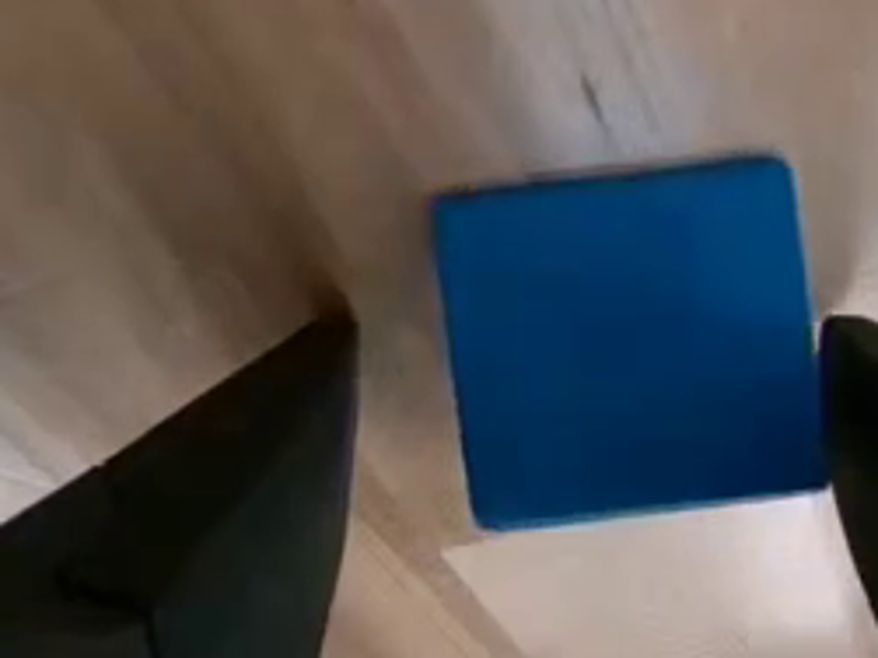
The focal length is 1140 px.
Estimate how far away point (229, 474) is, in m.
0.074
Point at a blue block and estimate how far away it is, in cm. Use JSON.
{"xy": [620, 278], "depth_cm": 9.6}
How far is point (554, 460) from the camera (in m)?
0.099
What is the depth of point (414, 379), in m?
0.121
